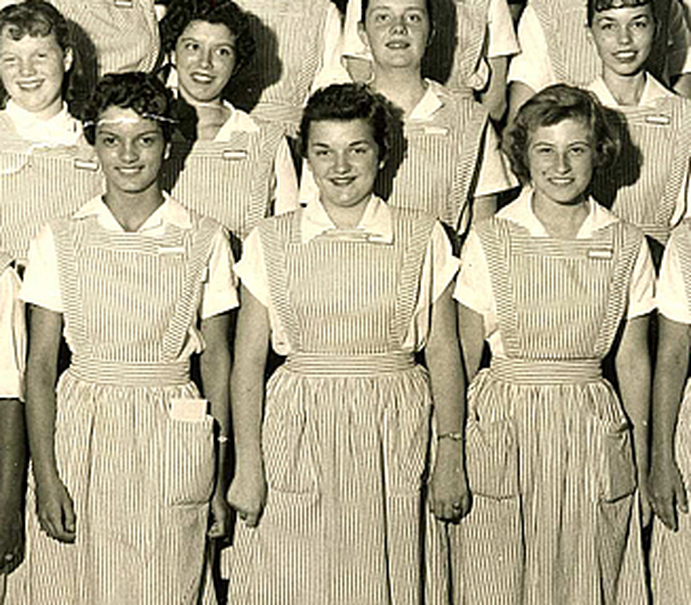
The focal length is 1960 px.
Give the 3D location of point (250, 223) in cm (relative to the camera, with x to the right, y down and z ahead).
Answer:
(-22, -19, 466)

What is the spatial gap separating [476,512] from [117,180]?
3.45ft

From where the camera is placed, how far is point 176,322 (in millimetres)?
4175

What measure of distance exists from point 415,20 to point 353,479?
1095mm

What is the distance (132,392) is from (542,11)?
62.0 inches

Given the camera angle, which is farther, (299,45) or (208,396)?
(299,45)

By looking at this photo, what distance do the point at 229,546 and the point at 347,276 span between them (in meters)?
0.69

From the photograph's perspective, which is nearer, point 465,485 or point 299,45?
point 465,485

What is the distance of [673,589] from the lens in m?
4.31

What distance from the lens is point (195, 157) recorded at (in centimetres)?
461

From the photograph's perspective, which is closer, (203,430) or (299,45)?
(203,430)

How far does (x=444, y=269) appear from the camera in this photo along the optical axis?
13.9ft

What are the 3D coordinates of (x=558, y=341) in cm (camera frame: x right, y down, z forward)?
(46, 8, 420)

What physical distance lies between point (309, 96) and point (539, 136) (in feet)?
2.18

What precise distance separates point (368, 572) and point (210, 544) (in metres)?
0.36

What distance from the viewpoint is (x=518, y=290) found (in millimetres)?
4206

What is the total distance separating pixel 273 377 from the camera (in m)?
4.24

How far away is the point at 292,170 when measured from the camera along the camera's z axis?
480cm

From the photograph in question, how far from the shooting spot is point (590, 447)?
421 centimetres

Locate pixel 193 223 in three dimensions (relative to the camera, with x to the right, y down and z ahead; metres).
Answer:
(-0.32, -0.17, 4.22)

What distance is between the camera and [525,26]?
505 cm
